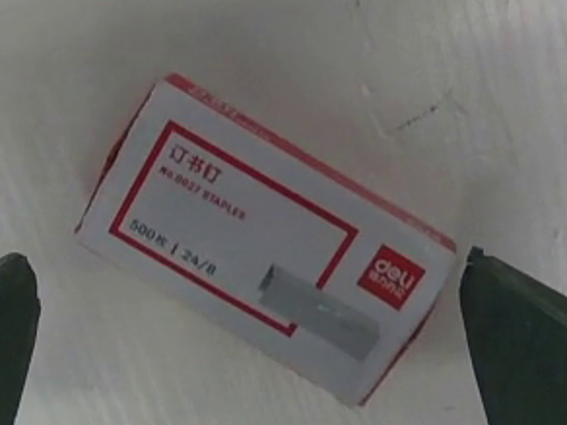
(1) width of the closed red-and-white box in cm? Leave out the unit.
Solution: 3.9
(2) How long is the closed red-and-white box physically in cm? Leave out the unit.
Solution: 7.1
